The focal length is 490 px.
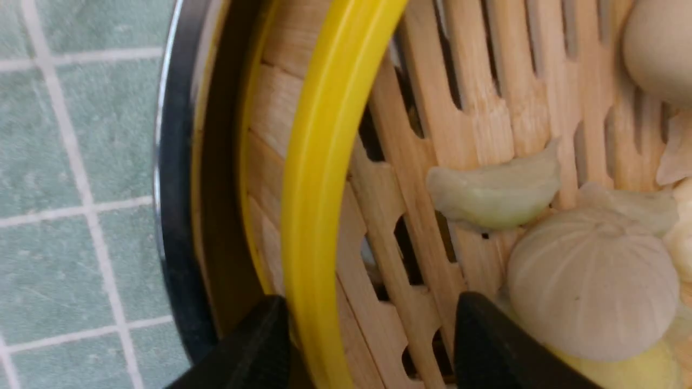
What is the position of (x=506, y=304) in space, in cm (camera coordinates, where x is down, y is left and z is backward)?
(3.1, -4.7, -15.3)

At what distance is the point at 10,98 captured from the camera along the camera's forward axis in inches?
6.34

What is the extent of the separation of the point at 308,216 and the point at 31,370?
15.8 centimetres

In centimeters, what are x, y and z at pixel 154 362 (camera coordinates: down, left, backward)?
(6.5, 8.3, -20.3)

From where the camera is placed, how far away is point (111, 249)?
7.30 inches

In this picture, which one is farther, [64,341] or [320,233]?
[64,341]

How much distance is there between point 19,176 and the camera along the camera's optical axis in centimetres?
16.8

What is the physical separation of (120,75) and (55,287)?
8.2 centimetres

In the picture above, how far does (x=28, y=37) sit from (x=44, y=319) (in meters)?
0.100

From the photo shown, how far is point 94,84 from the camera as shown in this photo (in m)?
0.169

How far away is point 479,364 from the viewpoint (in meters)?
0.099

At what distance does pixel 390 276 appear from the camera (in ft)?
0.472

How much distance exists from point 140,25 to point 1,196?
0.248ft

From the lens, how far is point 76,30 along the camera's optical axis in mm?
163

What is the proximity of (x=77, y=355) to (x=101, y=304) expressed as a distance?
0.023 metres

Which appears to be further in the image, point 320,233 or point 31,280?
point 31,280

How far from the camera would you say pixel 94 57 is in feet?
0.548

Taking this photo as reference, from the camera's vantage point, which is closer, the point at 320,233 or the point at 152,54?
the point at 320,233

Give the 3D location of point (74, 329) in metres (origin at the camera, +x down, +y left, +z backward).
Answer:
(0.048, 0.108, -0.188)

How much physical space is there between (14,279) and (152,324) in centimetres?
5.1

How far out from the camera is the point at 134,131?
17.7 cm
